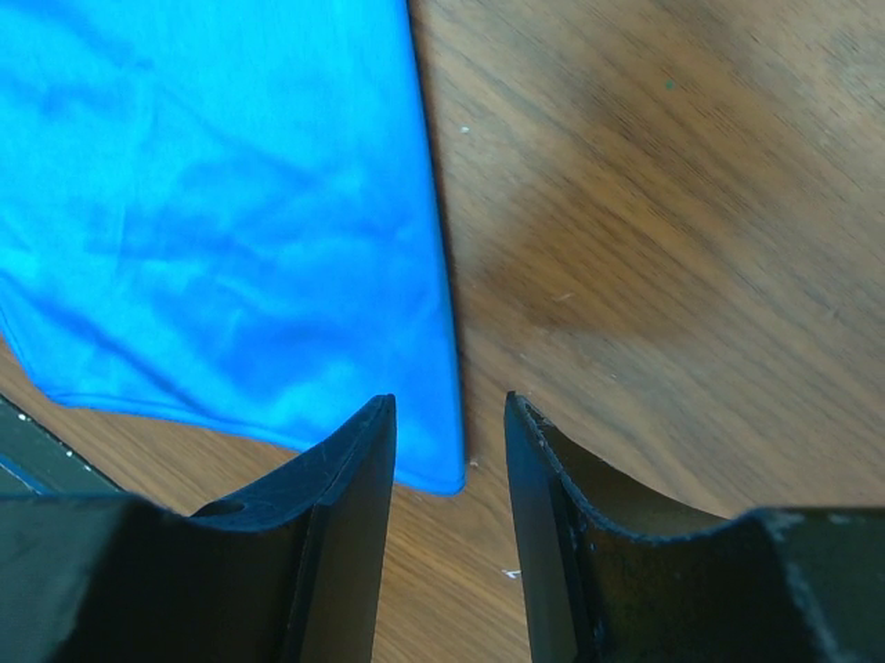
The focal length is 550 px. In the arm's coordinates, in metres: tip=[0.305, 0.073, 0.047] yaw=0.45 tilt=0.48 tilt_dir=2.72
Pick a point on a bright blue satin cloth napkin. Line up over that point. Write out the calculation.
Bright blue satin cloth napkin: at (223, 263)
Where the gripper would land: (486, 339)
Offset right in the image ≈ -0.103 m
Offset up in the image ≈ 0.014 m
Image right, in the arm's axes = (cos(yaw), sin(yaw)) = (cos(0.45), sin(0.45)) = (0.900, 0.435)
Image up, in the arm's axes = (-sin(yaw), cos(yaw)) = (-0.435, 0.900)
Move = offset right × image right + offset up × image up = -0.103 × (0.900, 0.435) + 0.014 × (-0.435, 0.900) = (-0.099, -0.032) m
Target = tip + move = (0.305, 0.073) + (-0.099, -0.032) = (0.206, 0.041) m
Length of the move = √((-0.099)² + (-0.032)²) = 0.104 m
Lined up before moving (within 0.02 m)? 0.104 ≥ 0.02, so no
